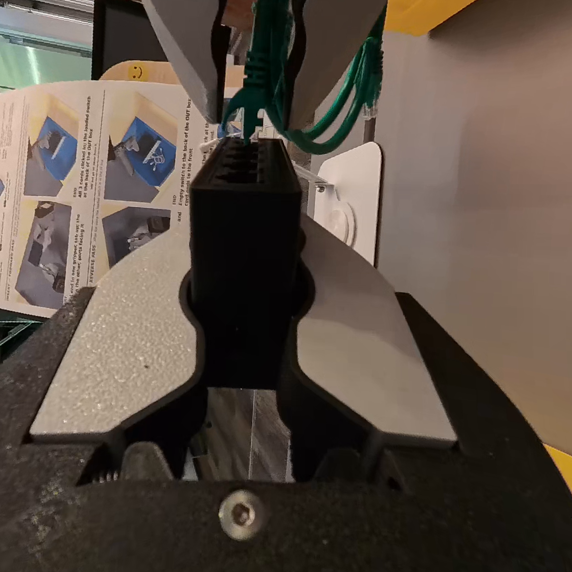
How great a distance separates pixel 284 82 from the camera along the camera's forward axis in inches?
4.86

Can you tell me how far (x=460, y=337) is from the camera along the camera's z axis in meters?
0.366

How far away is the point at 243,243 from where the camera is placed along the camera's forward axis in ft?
0.266

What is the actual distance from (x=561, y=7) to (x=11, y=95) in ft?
1.910

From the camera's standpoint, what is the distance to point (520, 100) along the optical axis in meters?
0.311

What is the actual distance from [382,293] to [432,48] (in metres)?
0.411

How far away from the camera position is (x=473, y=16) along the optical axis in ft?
1.144

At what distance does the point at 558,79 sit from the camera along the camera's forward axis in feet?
0.935

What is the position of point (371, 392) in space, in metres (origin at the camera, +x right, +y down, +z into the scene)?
(0.015, 0.019, 0.074)

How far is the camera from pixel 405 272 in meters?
0.431

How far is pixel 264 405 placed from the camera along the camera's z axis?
2.900 m

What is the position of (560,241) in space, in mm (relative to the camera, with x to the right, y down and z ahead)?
(189, -35, 287)

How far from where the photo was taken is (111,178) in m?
0.412

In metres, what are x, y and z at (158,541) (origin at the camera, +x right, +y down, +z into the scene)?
(-0.016, 0.031, 0.049)
